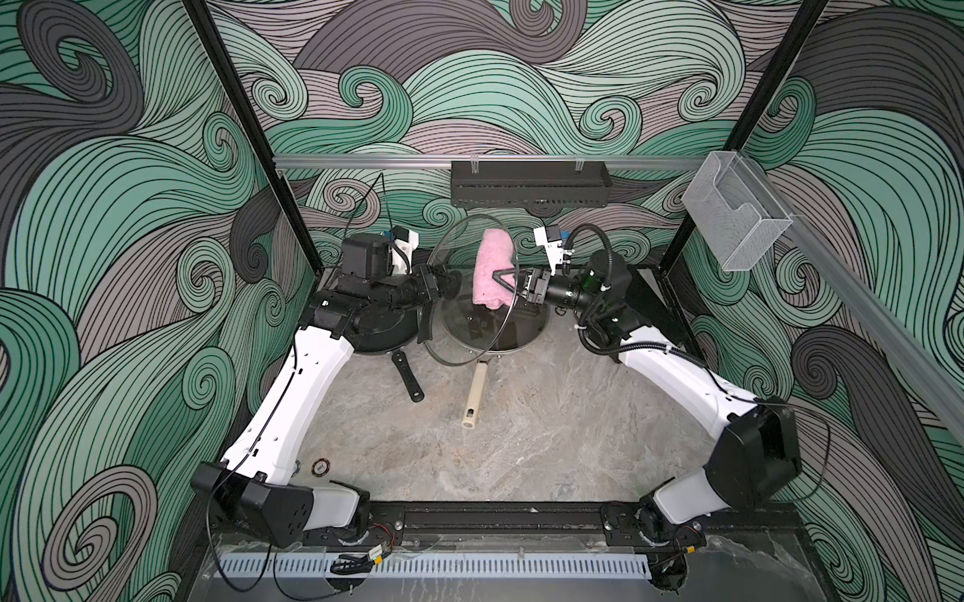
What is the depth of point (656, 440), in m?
0.858
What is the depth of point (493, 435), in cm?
87.6
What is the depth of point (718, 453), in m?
0.451
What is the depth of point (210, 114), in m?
0.779
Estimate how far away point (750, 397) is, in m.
0.455
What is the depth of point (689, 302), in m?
1.146
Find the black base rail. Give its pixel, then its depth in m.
(614, 522), 0.738 m
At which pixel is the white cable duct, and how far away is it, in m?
(458, 566), 0.711 m
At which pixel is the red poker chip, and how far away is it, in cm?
(320, 467), 82.6 cm
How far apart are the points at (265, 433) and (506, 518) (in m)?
0.561
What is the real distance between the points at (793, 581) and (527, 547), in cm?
50.2
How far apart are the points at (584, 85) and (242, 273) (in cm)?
92.1
